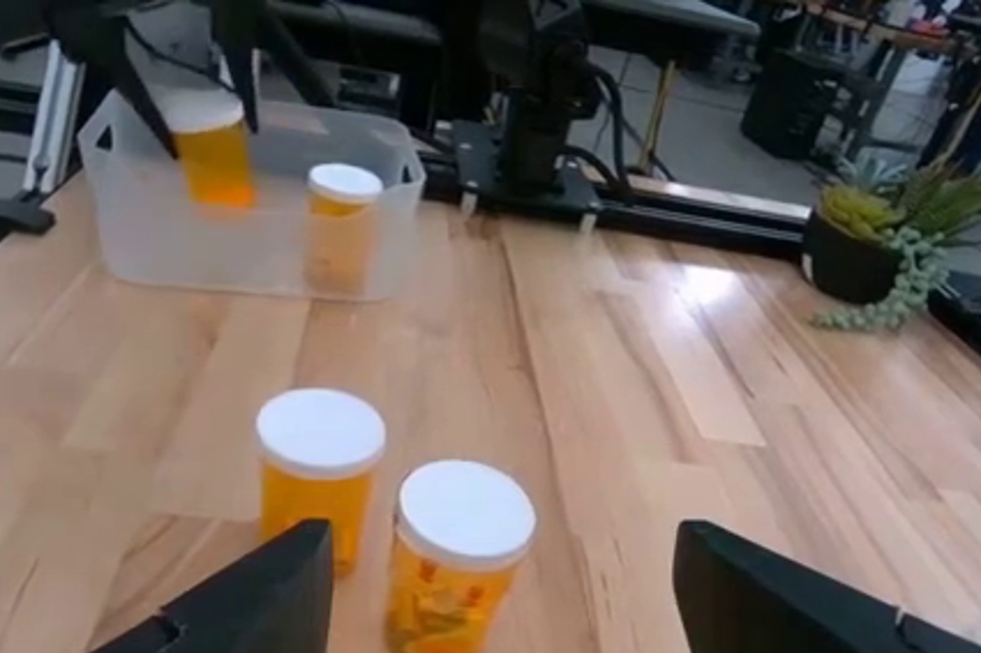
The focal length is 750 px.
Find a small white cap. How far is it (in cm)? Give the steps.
Position in the image: (342, 183)
Edge pixels: (310, 184), (382, 184)
Size in the image = 382 − 310 = 72 px
True size ≈ 4.3 cm
Depth = focal length × true size ÷ size in the image = 750 × 4.3 ÷ 72 = 44.8 cm
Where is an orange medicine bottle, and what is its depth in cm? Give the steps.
Position in the image: (465, 511)
Edge pixels: (391, 559), (514, 574)
Size in the image = √((514 − 391)² + (574 − 559)²) = 124 px
True size ≈ 4.1 cm
Depth = focal length × true size ÷ size in the image = 750 × 4.1 ÷ 124 = 24.8 cm
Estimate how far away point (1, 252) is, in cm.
45.4
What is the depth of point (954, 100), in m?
3.78
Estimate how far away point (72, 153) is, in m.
0.56
